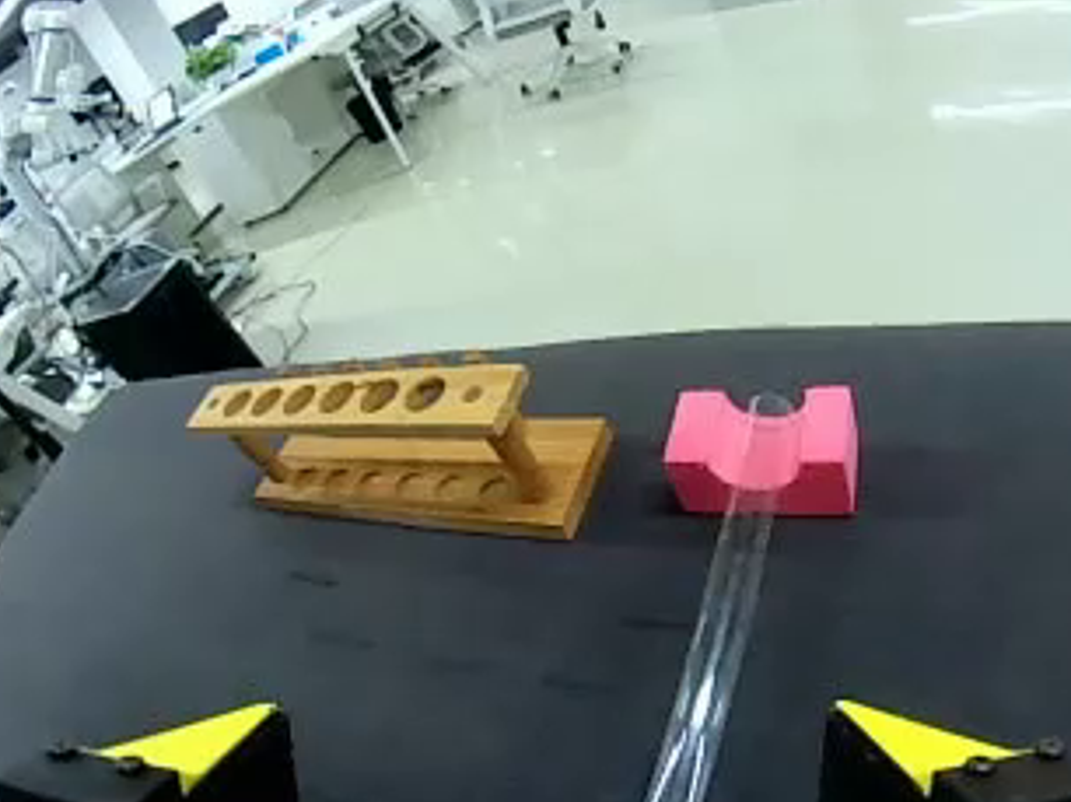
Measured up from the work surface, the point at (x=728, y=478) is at 2.4 centimetres.
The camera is 26.7 centimetres above the work surface.
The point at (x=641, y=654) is 0.0 centimetres above the work surface.
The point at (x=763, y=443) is 2.5 centimetres above the work surface.
